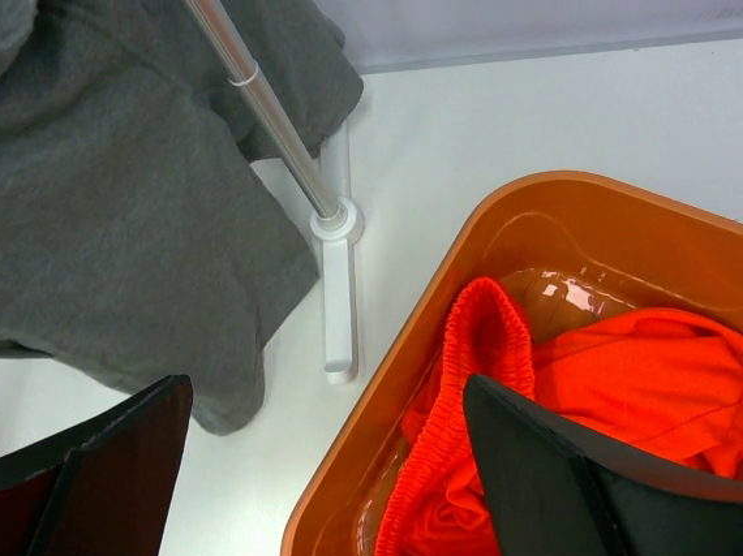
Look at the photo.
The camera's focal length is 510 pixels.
The lateral offset of the orange plastic tub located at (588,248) from the gripper fingertips is 22.4 centimeters to the right.
The orange plastic tub lies ahead of the gripper tips, along the gripper axis, by 24.5 centimeters.
